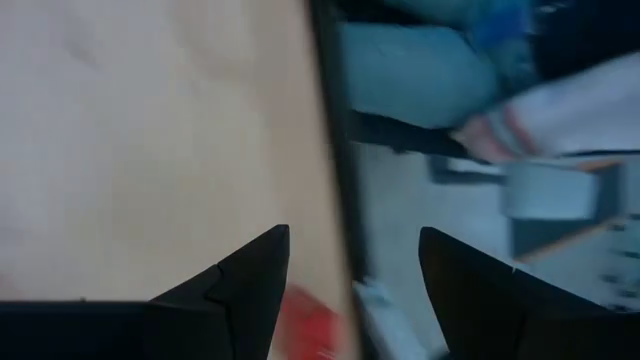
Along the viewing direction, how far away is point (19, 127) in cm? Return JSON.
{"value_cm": 16.8}
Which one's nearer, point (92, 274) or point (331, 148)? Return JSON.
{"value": "point (92, 274)"}
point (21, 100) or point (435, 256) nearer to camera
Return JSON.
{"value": "point (435, 256)"}
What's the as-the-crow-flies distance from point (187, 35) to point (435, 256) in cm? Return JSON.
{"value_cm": 20.0}
